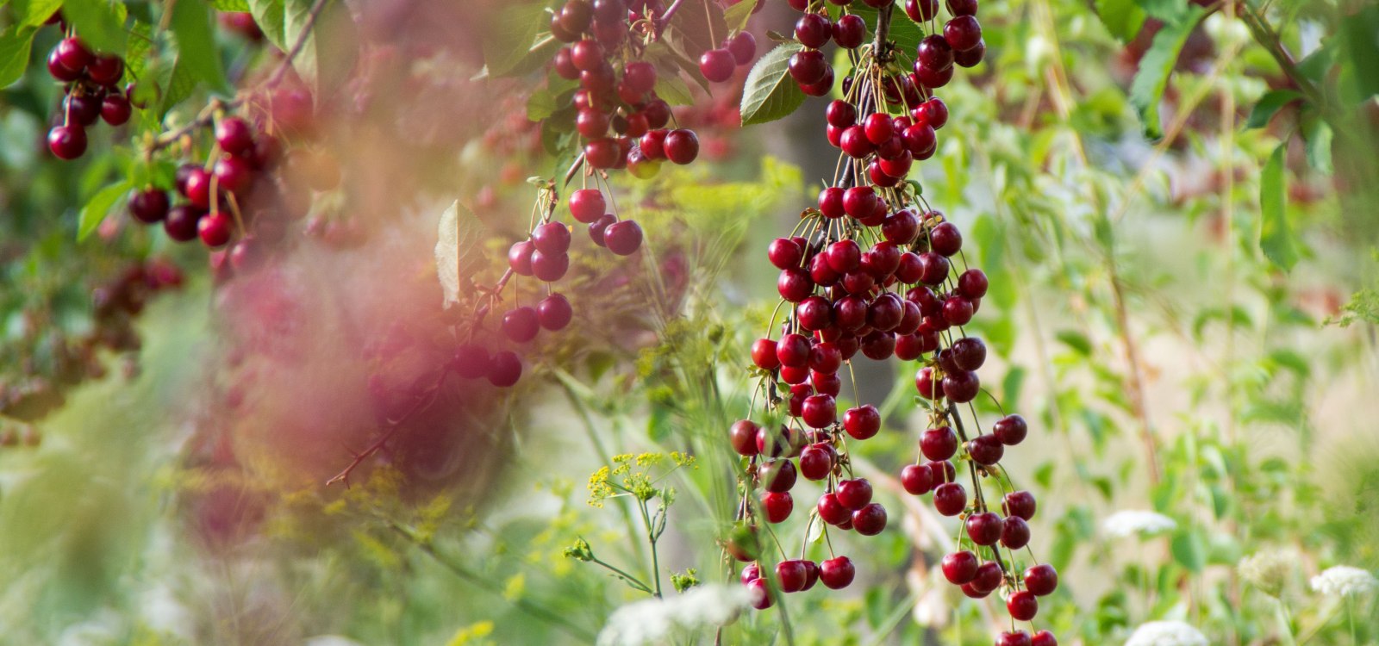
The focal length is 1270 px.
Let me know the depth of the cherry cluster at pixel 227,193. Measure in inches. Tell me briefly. The range from the camera to the cherry cluster at pixel 227,193 is 27.8 in.
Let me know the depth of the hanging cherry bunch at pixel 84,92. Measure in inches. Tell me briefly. The range from the camera to the hanging cherry bunch at pixel 84,92 is 25.5 in.
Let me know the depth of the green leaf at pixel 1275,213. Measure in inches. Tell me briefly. The range from the camera to the green leaf at pixel 1275,213 is 24.1 in.
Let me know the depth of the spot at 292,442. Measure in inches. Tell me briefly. The range from the camera to the spot at 292,442 is 35.2 in.
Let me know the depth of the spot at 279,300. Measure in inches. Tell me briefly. The range from the camera to the spot at 279,300 is 38.1 in.
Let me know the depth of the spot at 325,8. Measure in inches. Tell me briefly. The range from the camera to the spot at 325,8 is 21.8 in.
